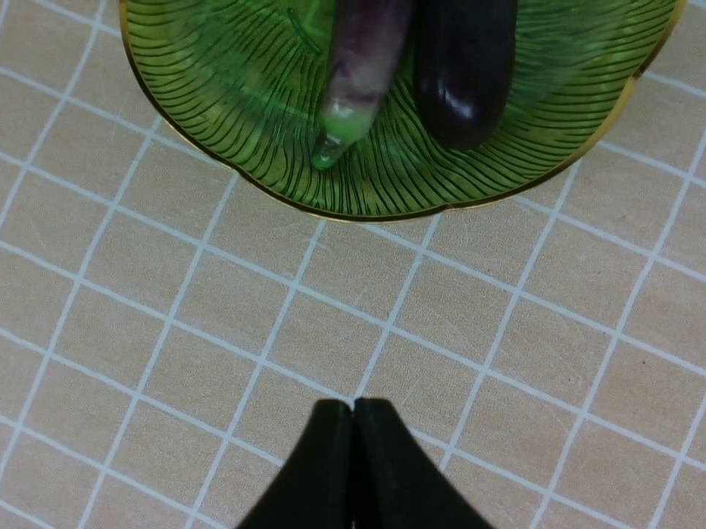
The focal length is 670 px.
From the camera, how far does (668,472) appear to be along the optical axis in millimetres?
316

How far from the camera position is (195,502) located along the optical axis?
323 millimetres

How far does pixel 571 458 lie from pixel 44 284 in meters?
0.27

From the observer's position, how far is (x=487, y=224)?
323mm

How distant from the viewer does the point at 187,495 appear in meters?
0.32

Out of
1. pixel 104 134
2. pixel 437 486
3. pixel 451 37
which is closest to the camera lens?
pixel 437 486

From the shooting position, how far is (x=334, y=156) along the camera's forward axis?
12.56 inches

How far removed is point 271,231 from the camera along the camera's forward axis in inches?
12.87

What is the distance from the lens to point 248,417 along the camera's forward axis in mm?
324

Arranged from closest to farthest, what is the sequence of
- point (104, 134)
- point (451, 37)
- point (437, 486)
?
1. point (437, 486)
2. point (451, 37)
3. point (104, 134)

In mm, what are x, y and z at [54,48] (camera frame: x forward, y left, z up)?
(337, 151, 109)

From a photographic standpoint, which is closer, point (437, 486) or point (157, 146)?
point (437, 486)

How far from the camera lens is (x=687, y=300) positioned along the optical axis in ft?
1.05

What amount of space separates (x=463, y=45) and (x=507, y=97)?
0.03m

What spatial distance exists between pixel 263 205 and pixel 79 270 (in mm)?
99

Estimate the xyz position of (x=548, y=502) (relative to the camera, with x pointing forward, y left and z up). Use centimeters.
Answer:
(31.7, -9.2, -11.2)

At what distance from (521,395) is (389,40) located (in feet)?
0.58

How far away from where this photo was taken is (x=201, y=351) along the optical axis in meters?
0.33

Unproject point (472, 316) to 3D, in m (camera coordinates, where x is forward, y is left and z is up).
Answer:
(0.321, -0.057, -0.025)

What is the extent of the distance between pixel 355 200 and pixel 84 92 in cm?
15.0

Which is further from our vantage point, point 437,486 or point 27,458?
point 27,458

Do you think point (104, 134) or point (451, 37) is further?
point (104, 134)

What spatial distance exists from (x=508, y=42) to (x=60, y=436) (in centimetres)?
28.2
